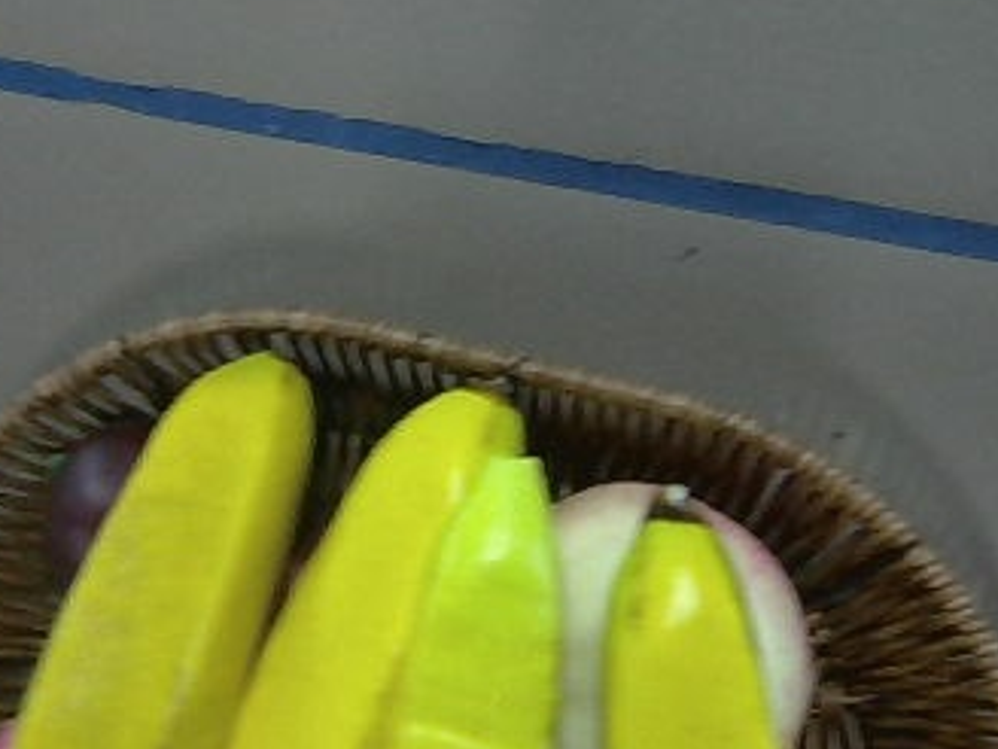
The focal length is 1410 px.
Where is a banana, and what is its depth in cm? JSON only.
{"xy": [150, 643], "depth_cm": 30.4}
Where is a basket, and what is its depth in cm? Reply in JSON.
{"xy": [923, 701], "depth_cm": 35.7}
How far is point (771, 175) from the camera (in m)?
0.399
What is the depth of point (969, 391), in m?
0.385
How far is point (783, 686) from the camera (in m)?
0.320
